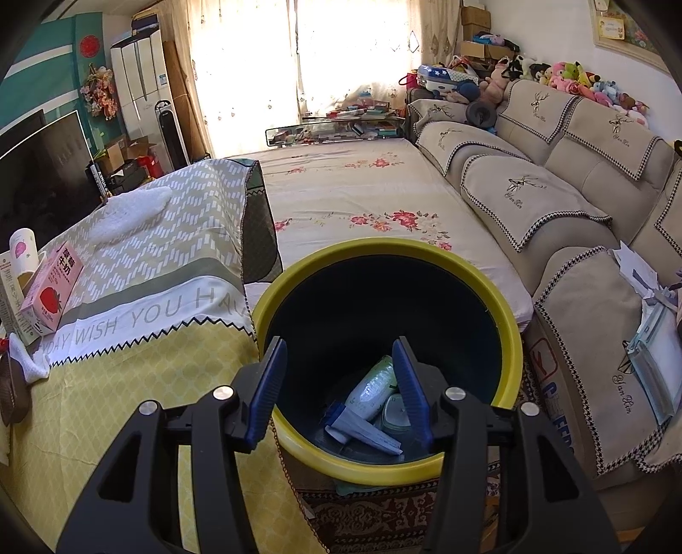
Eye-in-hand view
In terms of distance to the camera, which is greater: the round yellow-rimmed dark trash bin located at (426, 462) or the surface at (297, 124)? -> The surface at (297, 124)
Estimate the distance between the camera and the surface at (371, 62). -> Approx. 1.86 m
Report the point-to-point distance between the surface at (439, 178) and the round yellow-rimmed dark trash bin located at (426, 462). -> Approx. 1.59 m
Give me the range from the camera to the surface at (130, 211). -> Approx. 0.27 m
